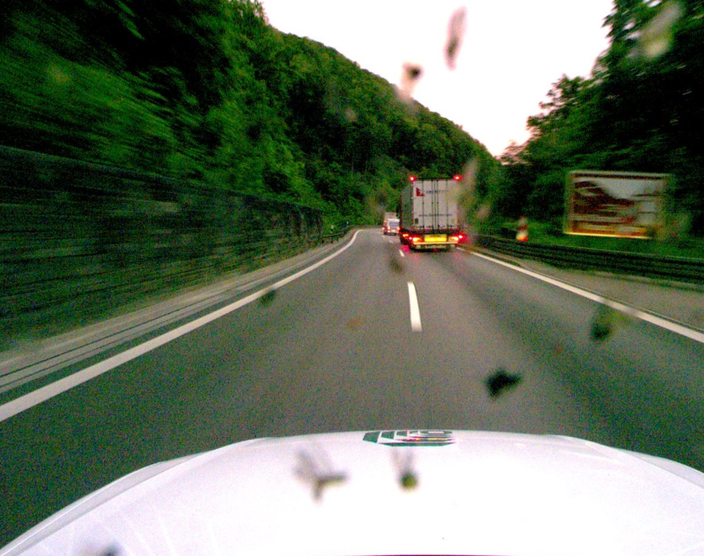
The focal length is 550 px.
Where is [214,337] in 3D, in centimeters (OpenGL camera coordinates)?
(-190, -80, -809)

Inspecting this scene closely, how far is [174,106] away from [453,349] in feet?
69.0

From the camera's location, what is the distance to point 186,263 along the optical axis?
12.8m

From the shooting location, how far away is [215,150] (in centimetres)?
2365

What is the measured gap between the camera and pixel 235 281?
1548 centimetres

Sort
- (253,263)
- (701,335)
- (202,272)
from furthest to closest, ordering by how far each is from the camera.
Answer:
(253,263) > (202,272) > (701,335)

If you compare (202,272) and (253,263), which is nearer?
(202,272)

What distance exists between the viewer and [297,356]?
263 inches

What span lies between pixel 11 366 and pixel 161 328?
103 inches

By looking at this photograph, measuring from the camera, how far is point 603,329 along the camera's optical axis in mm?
7533

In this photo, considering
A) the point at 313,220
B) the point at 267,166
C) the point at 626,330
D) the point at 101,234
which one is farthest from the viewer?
the point at 313,220

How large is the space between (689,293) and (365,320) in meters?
8.47

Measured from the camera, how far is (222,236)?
605 inches

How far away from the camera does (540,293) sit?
11601 mm

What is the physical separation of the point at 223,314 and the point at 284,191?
22.9 m

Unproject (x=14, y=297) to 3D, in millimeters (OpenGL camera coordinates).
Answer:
(-4217, -211, -7400)

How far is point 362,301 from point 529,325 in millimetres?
4076

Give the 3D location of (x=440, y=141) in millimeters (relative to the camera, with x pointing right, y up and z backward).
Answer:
(4602, 6905, -27338)

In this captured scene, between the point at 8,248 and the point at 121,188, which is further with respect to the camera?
the point at 121,188

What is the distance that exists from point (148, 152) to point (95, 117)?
158 cm

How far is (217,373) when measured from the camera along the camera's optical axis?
6092 mm

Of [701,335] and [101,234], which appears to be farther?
[101,234]

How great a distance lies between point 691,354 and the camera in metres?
6.02
